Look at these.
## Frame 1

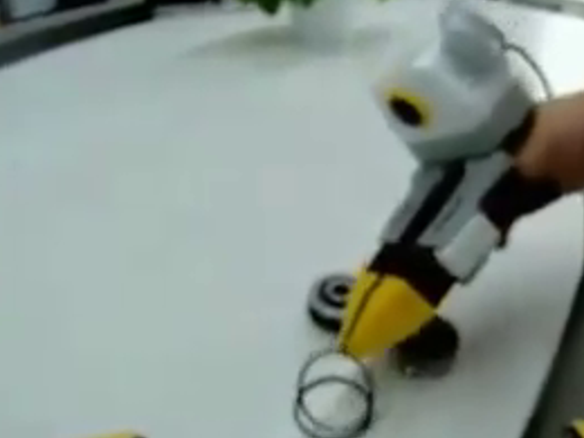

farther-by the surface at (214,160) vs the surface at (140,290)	17 centimeters
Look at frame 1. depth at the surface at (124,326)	31 centimeters
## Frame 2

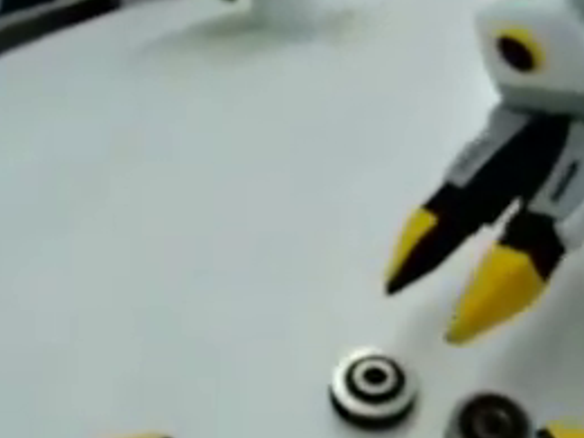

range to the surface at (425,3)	107 centimeters
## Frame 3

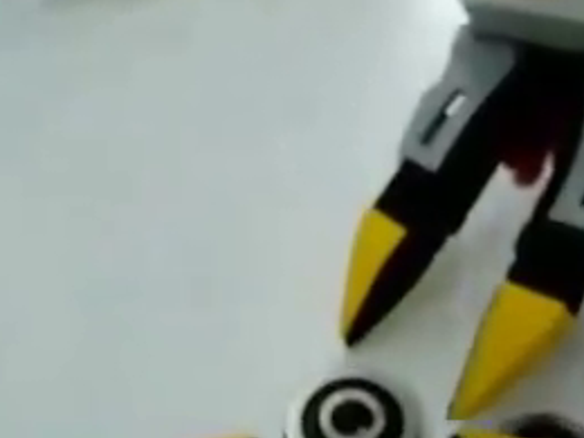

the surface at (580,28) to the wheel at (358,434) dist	14 centimeters
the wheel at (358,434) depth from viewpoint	13 centimeters
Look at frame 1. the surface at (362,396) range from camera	26 centimeters
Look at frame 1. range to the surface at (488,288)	33 centimeters
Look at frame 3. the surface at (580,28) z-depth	12 centimeters
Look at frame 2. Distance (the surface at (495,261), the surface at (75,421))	23 centimeters
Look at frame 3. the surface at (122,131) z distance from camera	30 centimeters
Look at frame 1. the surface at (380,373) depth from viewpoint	27 centimeters
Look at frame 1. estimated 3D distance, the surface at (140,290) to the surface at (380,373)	18 centimeters
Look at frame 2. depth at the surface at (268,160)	44 centimeters
